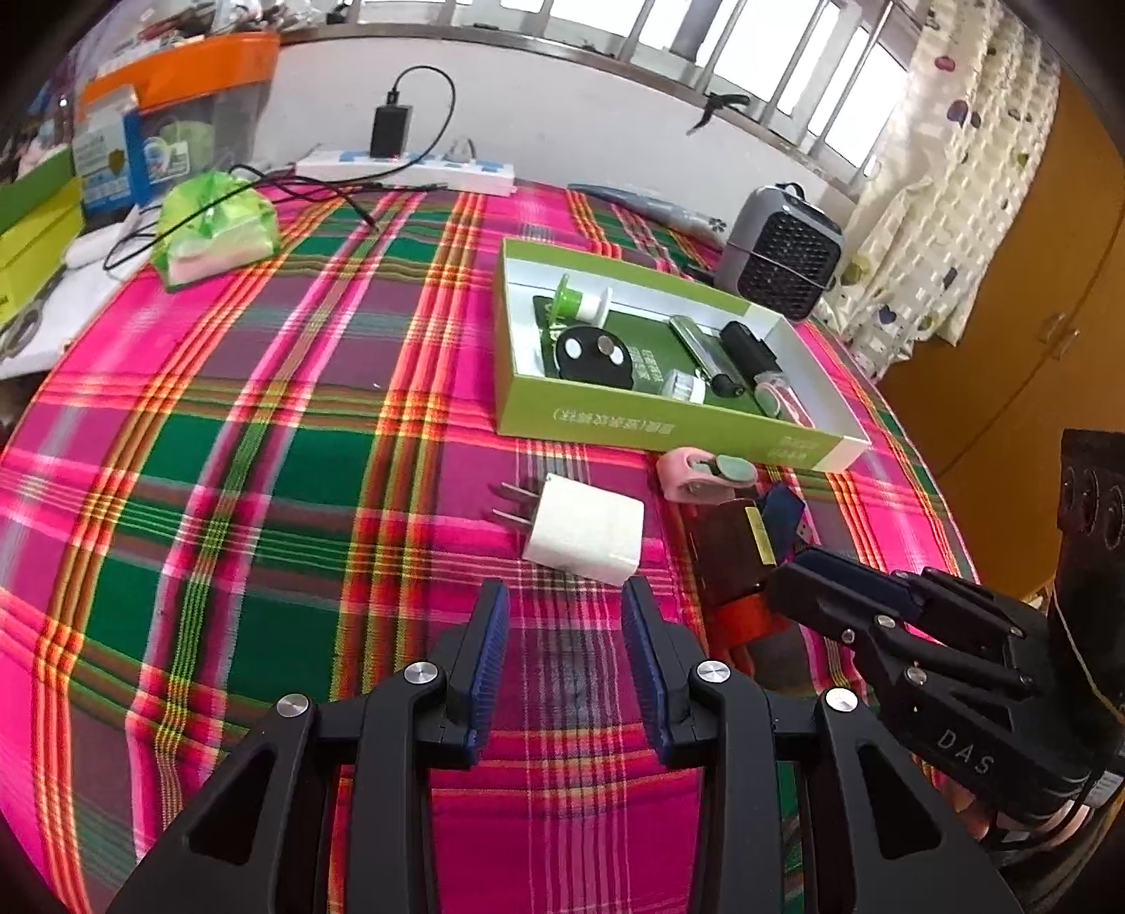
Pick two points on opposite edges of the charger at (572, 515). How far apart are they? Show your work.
Physical size ≈ 3.3 cm
Endpoints: (556, 569), (582, 483)
Size in the image = √((582 − 556)² + (569 − 483)²) = 90 px
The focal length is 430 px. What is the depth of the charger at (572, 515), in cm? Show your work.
Depth = focal length × physical size ÷ size in the image = 430 × 3.3 ÷ 90 = 15.8 cm
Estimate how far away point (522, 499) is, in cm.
17.3
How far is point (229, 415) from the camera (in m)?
0.15
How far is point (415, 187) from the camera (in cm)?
36.8
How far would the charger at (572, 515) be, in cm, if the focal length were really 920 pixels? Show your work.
Depth = focal length × physical size ÷ size in the image = 920 × 3.3 ÷ 90 = 33.7 cm
